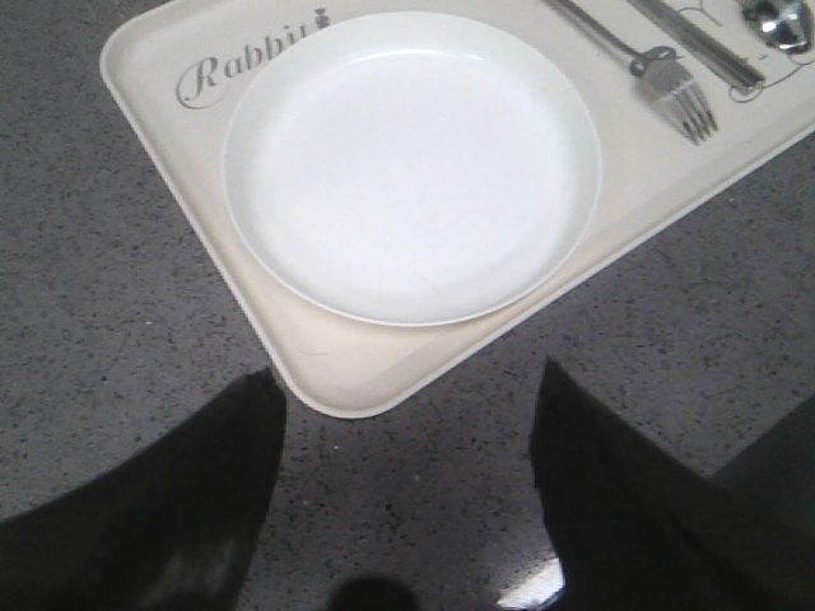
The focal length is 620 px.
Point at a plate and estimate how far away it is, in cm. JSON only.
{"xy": [411, 155], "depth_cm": 32.8}
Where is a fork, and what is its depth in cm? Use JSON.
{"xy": [675, 88], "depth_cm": 32.8}
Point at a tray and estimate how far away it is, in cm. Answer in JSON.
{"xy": [180, 64], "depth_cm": 36.0}
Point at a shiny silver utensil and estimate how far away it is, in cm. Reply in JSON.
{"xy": [729, 66], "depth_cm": 34.9}
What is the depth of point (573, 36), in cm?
36.3
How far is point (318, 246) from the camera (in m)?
0.306
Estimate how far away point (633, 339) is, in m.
0.286
